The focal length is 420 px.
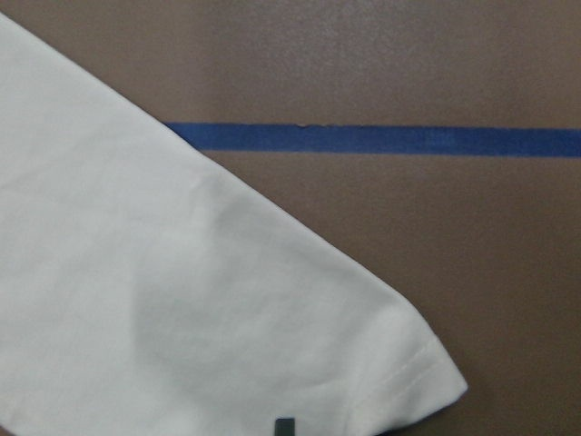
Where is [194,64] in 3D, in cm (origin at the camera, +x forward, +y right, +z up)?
(15.8, -3.6, 5.7)

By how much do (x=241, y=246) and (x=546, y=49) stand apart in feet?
0.428

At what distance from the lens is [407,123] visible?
0.152 m

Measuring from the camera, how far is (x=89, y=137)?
0.522 ft

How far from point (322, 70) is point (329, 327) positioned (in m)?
0.094

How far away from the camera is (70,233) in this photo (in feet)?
0.522

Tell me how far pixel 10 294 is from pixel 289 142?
122 mm

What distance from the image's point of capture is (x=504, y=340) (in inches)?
5.87

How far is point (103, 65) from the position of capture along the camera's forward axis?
16.0 centimetres

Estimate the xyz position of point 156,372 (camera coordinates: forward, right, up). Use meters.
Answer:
(0.156, -0.050, -0.058)

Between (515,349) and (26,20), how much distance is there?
8.69 inches

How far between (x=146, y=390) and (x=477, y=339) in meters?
0.122

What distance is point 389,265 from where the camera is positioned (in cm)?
15.2

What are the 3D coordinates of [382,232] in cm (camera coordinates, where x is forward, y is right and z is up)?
(15.2, 3.3, -0.6)

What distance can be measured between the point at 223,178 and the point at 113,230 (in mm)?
46

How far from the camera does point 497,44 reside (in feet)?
0.493

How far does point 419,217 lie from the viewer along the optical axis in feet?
0.497

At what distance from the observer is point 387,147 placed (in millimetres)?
153
